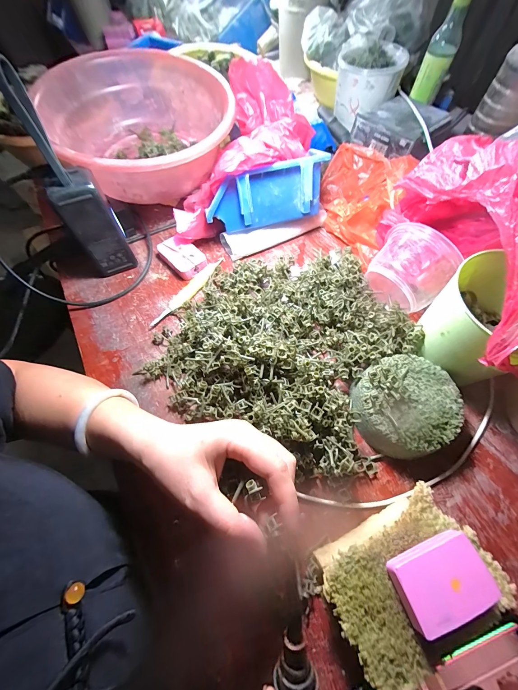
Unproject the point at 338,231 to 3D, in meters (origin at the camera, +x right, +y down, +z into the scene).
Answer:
(0.130, -0.186, 0.441)

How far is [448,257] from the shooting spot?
0.303m

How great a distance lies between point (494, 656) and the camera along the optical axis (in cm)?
21.0

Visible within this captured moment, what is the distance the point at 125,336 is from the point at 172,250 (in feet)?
0.481

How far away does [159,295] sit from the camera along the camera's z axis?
15.61 inches

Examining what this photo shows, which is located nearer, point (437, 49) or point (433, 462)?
point (433, 462)

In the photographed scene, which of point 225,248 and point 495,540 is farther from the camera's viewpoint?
point 225,248

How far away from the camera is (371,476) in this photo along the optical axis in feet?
0.941

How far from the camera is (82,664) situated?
0.153 m

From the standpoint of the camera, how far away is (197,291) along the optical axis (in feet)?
1.294

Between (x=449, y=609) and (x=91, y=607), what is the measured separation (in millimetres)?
248

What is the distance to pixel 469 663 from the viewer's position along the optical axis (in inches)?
8.26

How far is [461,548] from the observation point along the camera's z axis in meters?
0.209

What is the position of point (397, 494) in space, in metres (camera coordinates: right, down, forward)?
(0.144, 0.155, 0.280)

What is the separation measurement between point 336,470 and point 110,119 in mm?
618

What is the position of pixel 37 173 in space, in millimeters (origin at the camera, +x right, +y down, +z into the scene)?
(-243, -188, 296)

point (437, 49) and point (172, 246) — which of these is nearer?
point (172, 246)

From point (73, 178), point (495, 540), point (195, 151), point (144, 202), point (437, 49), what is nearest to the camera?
point (495, 540)

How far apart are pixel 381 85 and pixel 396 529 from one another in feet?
2.182

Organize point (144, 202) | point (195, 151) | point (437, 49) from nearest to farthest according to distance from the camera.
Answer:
point (195, 151), point (144, 202), point (437, 49)

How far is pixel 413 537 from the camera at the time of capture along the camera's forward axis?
0.229 m

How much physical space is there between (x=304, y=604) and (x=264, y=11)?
1.326m

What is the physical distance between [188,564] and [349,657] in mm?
156
